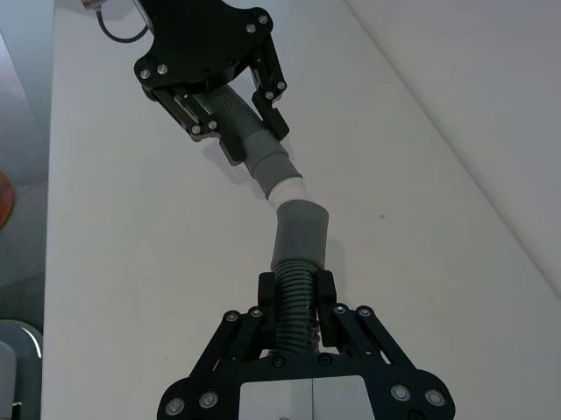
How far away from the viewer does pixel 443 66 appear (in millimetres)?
450

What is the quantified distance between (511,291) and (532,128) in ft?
0.588

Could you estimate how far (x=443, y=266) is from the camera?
0.349 metres

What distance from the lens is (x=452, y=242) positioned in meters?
0.367

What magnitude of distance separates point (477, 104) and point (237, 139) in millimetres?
361

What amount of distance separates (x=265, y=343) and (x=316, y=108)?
1.130ft

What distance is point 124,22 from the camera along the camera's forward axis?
445 millimetres

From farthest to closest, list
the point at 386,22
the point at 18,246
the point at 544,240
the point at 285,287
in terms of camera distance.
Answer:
the point at 18,246
the point at 386,22
the point at 544,240
the point at 285,287

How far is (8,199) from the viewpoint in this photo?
113.6 centimetres

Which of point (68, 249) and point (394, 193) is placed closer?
point (68, 249)

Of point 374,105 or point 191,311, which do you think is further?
point 374,105

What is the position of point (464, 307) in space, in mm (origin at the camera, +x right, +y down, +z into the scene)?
(176, 95, 331)

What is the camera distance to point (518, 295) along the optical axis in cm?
35.0

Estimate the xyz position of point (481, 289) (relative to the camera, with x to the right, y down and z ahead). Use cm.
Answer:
(20.1, 8.0, 34.5)

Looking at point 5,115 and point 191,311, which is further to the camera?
point 5,115

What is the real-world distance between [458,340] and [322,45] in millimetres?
415

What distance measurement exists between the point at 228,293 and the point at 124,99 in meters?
0.250

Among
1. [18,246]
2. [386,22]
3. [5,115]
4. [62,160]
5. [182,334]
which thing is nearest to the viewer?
[182,334]

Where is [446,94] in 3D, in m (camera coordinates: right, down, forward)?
(0.219, -0.155, 0.457)

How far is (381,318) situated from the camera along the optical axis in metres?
0.309

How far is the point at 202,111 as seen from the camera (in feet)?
0.634

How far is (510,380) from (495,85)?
0.313 meters

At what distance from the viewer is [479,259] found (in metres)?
0.363
